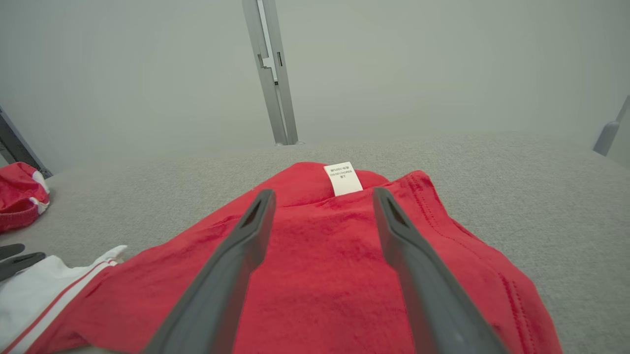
Question: Pick the farther one: the red cloth at pixel [325, 306] or the white care label.
Answer: The white care label is the farther one.

Question: Would you mind estimating how wide the white care label is? A rough figure will do.
Answer: Just about 1 inch.

